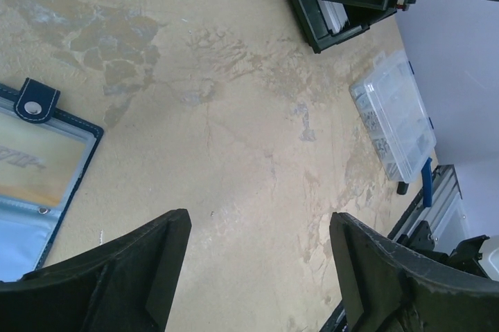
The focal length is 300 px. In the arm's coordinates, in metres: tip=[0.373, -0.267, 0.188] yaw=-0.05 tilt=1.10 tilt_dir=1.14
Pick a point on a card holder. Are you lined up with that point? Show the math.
Card holder: at (36, 142)
Spot straight below the gripper: (156, 211)
Gap right in the image ~ -0.096 m
Gap up in the image ~ 0.051 m
Image right, in the arm's axes = (cos(yaw), sin(yaw)) = (cos(-0.05), sin(-0.05)) = (0.999, -0.050)
Image up, in the arm's axes = (-sin(yaw), cos(yaw)) = (0.050, 0.999)
Move = gap right * image right + gap up * image up = -0.096 * (0.999, -0.050) + 0.051 * (0.050, 0.999) = (-0.093, 0.056) m
Target = tip + move = (0.373, -0.267) + (-0.093, 0.056) = (0.280, -0.211) m
Length of the move = sqrt((-0.093)**2 + 0.056**2) = 0.109 m
Lined up (within 0.02 m)? 0.109 >= 0.02, so no
